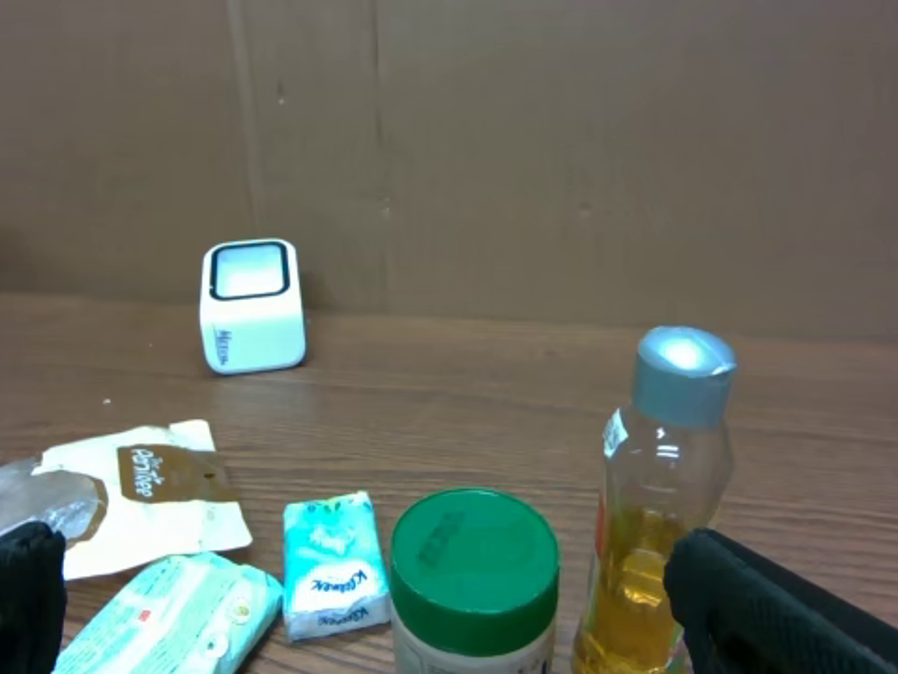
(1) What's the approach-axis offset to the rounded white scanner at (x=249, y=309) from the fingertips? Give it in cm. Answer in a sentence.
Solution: Ignoring sideways offset, the rounded white scanner at (x=249, y=309) is ahead of the fingertips along the approach axis by 41.4 cm.
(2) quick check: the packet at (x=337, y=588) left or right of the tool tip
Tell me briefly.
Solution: The packet at (x=337, y=588) is positioned to the gripper's left.
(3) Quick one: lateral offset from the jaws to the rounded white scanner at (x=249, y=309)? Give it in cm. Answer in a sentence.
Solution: The left-right offset of the rounded white scanner at (x=249, y=309) with respect to the end effector is 11.9 cm to the left.
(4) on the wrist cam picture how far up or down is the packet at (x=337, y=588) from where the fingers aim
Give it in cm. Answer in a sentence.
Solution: In the gripper's own frame, the packet at (x=337, y=588)'s up/down displacement from the approach line is 16.2 cm down.
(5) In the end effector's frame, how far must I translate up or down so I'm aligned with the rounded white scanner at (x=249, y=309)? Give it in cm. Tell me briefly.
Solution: Shift 12.7 cm down.
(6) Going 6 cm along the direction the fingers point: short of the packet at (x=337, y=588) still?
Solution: yes
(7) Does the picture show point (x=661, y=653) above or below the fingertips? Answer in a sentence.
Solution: In the picture, point (x=661, y=653) is below the fingertips.
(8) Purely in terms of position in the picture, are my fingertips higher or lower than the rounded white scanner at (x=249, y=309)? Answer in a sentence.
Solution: The fingertips are lower in the picture.
